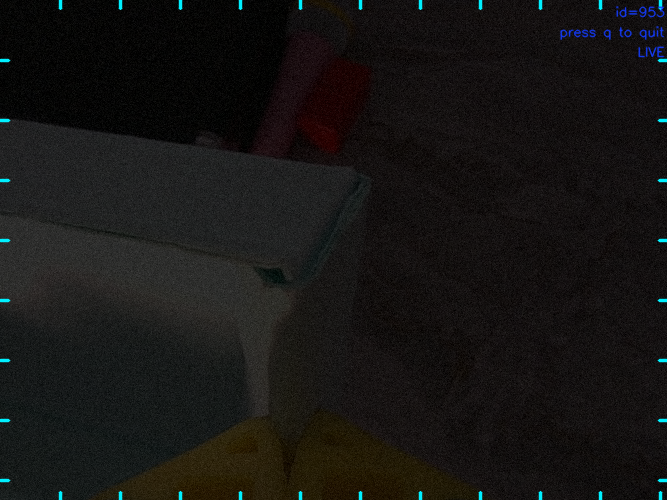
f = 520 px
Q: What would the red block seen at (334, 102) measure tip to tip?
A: ~0.067 m
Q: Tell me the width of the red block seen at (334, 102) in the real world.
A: ~0.038 m
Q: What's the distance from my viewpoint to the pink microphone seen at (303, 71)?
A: ~0.370 m
